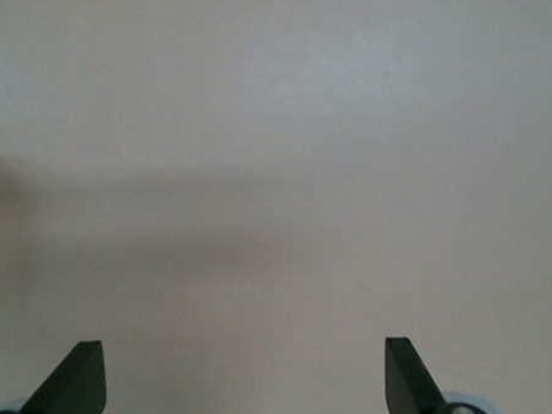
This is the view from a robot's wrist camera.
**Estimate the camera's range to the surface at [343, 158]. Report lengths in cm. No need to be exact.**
60

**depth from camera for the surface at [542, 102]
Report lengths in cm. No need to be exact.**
58

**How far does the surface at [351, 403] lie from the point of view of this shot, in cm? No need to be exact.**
67

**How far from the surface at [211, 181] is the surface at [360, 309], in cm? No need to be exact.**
26

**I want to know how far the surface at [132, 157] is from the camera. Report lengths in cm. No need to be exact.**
60

